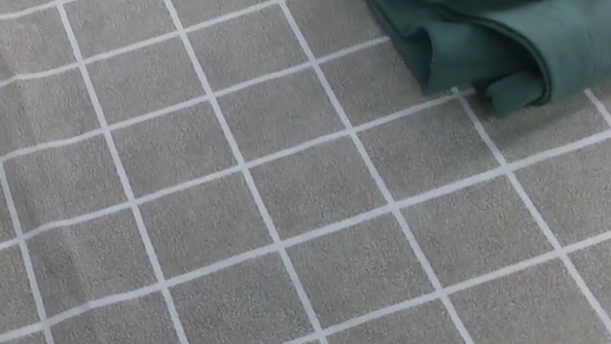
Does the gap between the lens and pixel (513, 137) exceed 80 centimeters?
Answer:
No.
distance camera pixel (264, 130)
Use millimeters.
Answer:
387 millimeters.
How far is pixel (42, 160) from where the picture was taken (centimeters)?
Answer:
37.5 centimeters.
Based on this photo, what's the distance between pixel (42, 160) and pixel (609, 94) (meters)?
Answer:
0.233 meters.
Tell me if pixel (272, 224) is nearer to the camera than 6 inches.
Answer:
No.
